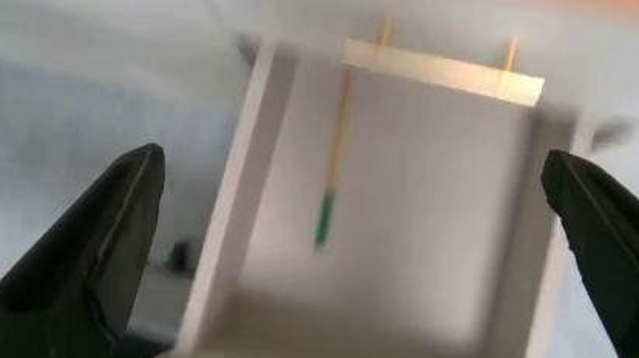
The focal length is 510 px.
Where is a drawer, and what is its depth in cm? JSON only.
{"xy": [365, 338], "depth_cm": 62.9}
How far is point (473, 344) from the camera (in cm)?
61.5
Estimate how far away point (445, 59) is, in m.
0.35
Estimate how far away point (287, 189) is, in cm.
65.8
